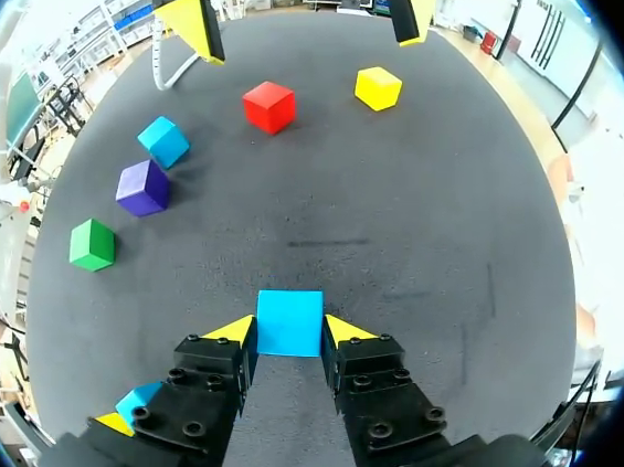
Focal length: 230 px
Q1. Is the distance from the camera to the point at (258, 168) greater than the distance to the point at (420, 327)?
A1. Yes.

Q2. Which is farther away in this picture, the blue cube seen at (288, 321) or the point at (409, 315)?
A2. The point at (409, 315).

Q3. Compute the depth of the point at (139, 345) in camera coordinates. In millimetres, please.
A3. 115 mm.

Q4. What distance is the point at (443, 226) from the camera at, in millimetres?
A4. 152 mm.

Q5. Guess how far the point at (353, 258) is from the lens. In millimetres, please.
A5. 143 mm.

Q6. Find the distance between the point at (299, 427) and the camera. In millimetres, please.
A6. 103 mm.

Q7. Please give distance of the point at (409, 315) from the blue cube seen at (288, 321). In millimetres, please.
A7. 80 mm.

